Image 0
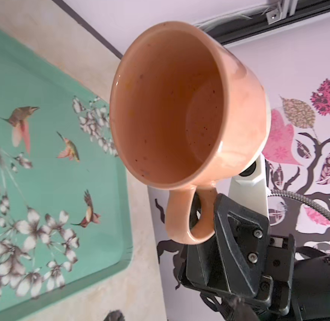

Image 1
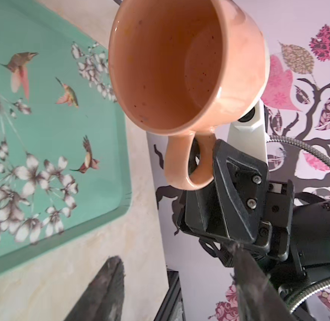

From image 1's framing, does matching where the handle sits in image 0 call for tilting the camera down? No
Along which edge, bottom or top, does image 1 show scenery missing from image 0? Bottom
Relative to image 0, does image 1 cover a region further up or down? Down
